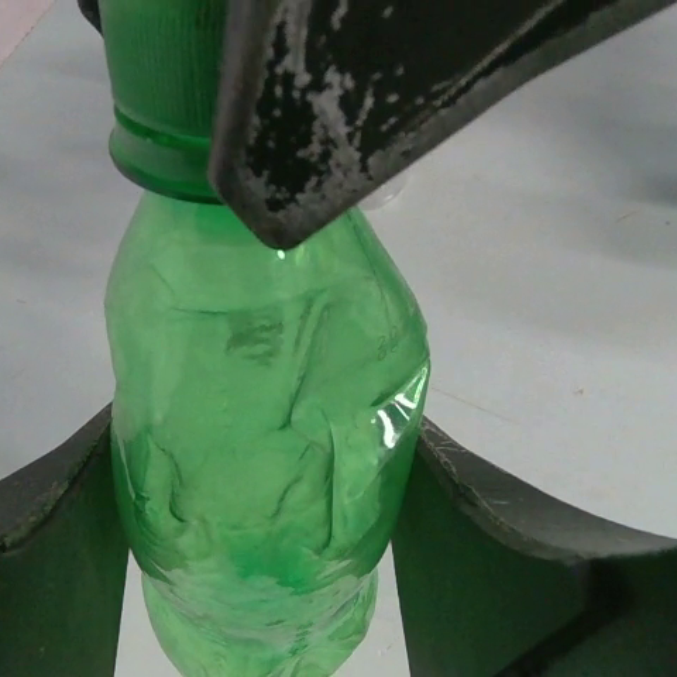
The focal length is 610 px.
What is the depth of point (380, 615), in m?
0.30
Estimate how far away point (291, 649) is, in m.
0.11
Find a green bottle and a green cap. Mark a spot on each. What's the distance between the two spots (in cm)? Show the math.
Green bottle: pixel (267, 339), depth ~ 7.6 cm
Green cap: pixel (162, 34), depth ~ 6.0 cm
Gap in the image plane ~ 3.2 cm
Depth gap = 7.6 - 6.0 = 1.6 cm
Total distance = sqrt(gap in the image plane**2 + depth gap**2) = sqrt(3.2**2 + 1.6**2) = 3.6 cm
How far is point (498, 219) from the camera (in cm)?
38.6
